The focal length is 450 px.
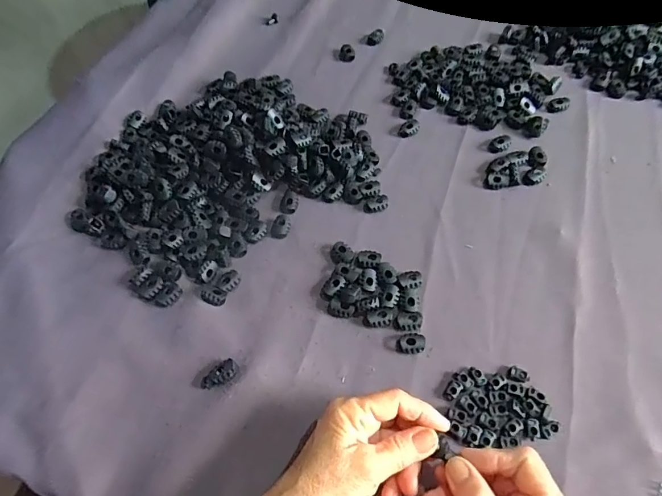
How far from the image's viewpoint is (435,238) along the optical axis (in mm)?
424

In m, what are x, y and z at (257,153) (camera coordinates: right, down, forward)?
(-0.072, -0.092, 0.438)

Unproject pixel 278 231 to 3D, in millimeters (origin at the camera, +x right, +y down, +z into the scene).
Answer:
(-50, -16, 427)

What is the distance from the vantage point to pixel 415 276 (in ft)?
1.301

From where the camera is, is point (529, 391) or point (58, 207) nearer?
point (529, 391)

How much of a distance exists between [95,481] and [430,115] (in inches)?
18.17

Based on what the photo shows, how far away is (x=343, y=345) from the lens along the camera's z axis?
0.372 metres

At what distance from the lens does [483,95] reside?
504 millimetres

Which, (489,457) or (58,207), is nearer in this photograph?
(489,457)

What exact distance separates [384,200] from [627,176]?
25.3 cm

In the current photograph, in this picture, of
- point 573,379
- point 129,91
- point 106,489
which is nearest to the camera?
point 106,489

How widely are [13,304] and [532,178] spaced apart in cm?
49.7

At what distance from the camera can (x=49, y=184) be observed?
0.445m

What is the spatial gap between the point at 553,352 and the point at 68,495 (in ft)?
1.262

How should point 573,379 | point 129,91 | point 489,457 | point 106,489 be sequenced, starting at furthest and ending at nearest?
point 129,91 → point 573,379 → point 106,489 → point 489,457

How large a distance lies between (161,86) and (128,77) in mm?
39

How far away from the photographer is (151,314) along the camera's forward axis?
38.4 cm

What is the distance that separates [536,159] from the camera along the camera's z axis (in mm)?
462

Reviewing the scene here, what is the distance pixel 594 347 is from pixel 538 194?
0.156 meters

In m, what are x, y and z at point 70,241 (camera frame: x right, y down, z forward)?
(-0.244, -0.006, 0.418)

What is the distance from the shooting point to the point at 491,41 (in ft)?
1.836

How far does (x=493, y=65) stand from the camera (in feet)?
1.713

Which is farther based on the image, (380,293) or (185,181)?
(185,181)
